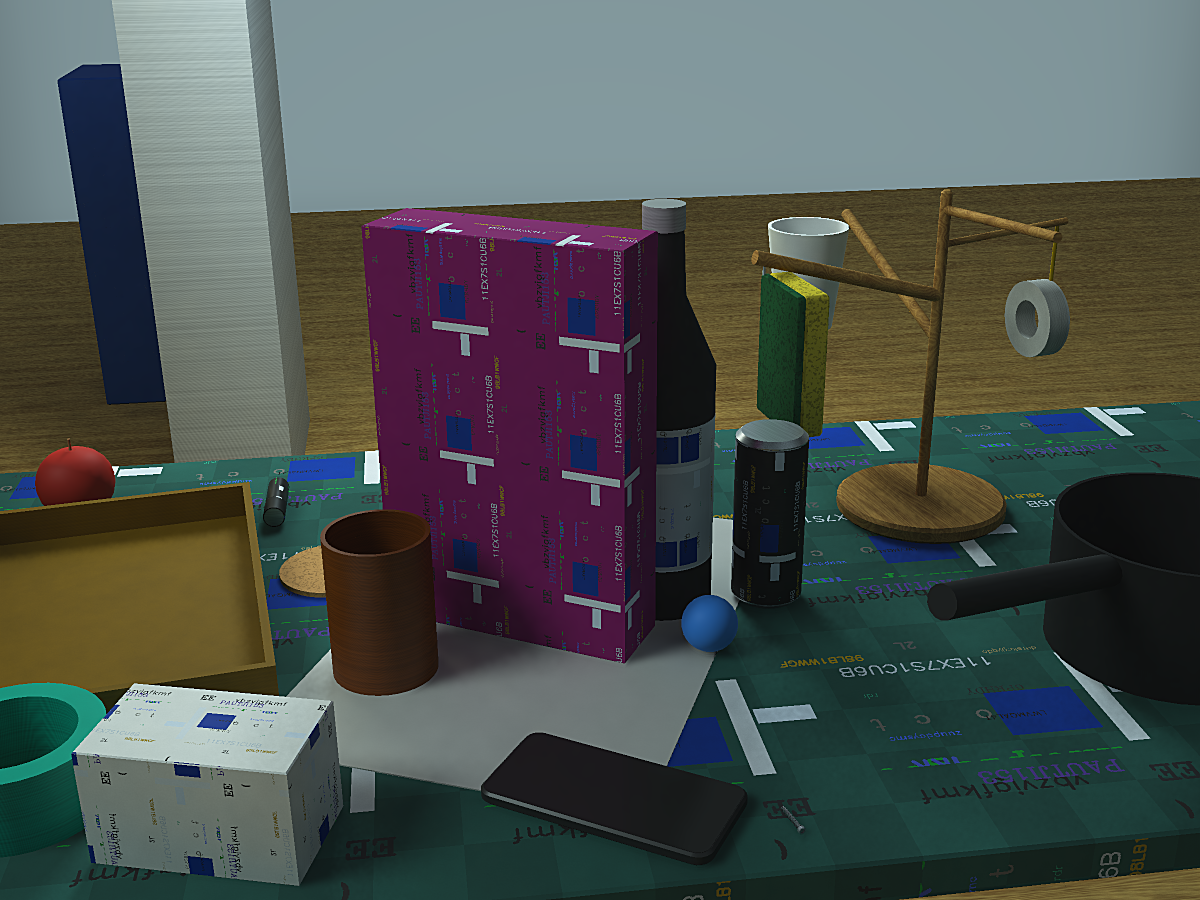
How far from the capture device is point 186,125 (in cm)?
249.5

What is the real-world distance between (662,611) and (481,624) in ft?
0.435

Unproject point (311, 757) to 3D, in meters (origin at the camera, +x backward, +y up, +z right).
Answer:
(-0.763, -0.169, -0.158)

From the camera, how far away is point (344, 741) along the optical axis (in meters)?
0.882

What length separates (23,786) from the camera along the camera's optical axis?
2.525ft

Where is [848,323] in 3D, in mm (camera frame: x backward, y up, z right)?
(-3942, 359, 705)

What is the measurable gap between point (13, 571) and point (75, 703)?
0.303 meters

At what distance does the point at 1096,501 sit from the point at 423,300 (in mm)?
515

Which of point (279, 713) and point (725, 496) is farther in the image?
point (725, 496)

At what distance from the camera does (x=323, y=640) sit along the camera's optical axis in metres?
1.001

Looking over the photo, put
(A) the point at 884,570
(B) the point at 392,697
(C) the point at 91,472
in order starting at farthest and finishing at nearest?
(C) the point at 91,472
(A) the point at 884,570
(B) the point at 392,697

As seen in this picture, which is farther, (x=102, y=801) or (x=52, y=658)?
(x=52, y=658)

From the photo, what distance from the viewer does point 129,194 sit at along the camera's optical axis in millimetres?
3198

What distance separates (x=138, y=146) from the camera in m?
2.497

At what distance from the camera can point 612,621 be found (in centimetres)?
95.6

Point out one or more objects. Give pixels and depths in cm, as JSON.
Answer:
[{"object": "ball", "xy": [709, 623], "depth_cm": 95.7}]

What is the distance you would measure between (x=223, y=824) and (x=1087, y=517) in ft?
2.126

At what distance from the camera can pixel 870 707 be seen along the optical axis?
914mm
